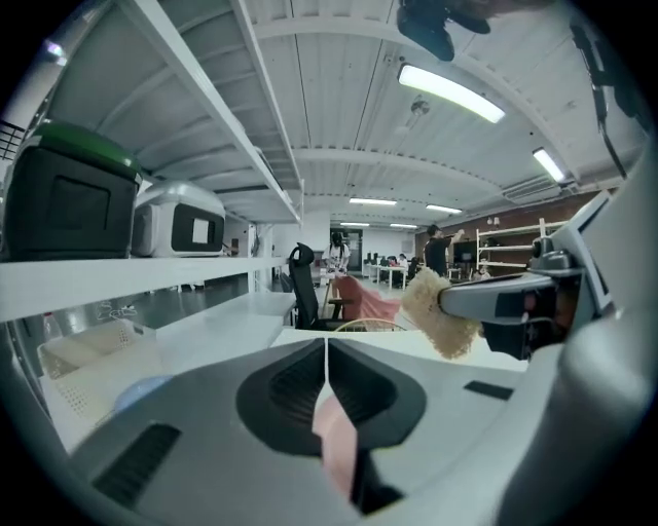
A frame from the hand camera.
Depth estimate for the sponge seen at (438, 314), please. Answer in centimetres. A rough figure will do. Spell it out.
thirteen centimetres
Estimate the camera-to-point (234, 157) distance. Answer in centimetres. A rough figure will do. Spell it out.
forty-nine centimetres
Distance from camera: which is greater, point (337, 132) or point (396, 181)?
point (396, 181)
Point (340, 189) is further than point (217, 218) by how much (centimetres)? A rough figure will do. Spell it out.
three hundred forty-four centimetres
